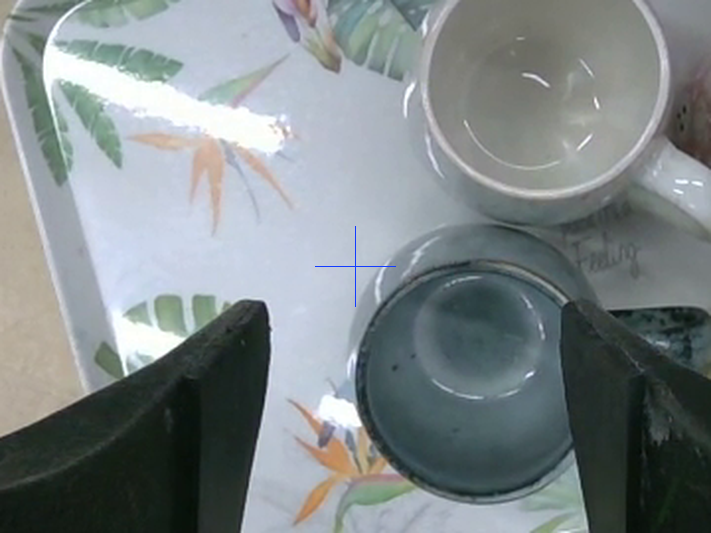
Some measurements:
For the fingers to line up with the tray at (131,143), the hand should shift 12.8 cm to the left.
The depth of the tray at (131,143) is 34.6 cm.
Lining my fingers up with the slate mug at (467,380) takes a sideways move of 2.1 cm to the right.
